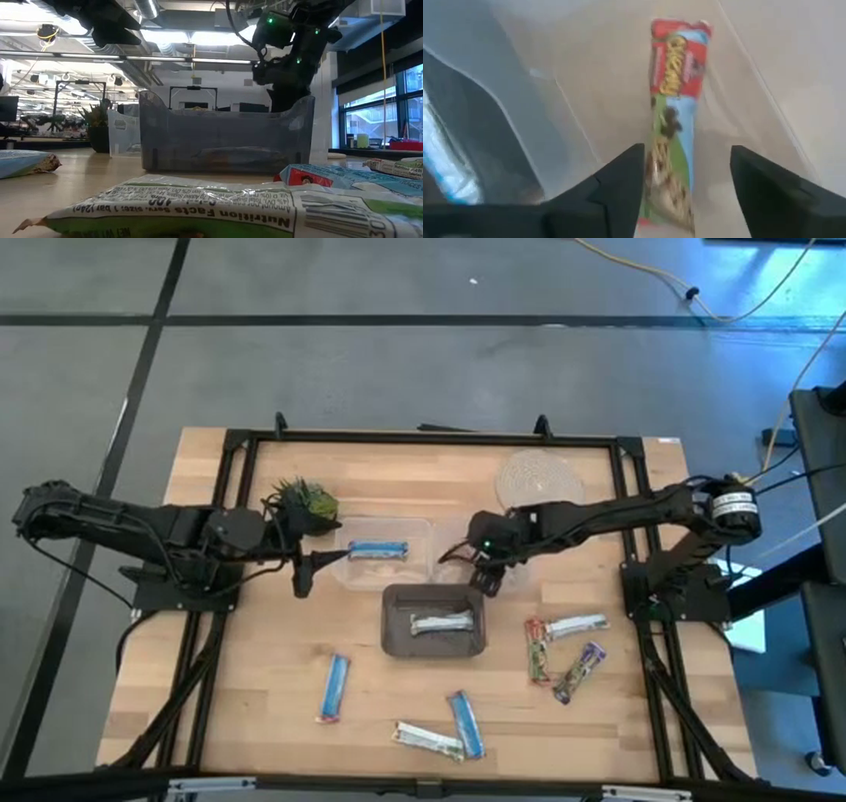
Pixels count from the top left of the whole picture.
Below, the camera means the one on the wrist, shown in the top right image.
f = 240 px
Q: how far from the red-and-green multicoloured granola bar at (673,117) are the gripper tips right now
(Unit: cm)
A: 2.6 centimetres
